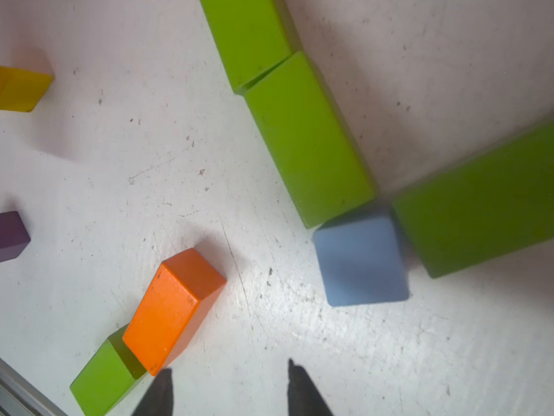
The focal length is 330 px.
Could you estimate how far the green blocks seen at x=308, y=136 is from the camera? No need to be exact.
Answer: around 5 inches
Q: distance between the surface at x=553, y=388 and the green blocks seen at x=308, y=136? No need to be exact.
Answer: around 5 inches
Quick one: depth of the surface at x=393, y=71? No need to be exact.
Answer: around 6 inches
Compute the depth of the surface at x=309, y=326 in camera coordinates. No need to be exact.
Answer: around 7 inches
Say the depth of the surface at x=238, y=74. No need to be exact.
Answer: around 5 inches
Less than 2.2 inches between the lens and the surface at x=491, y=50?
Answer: nope
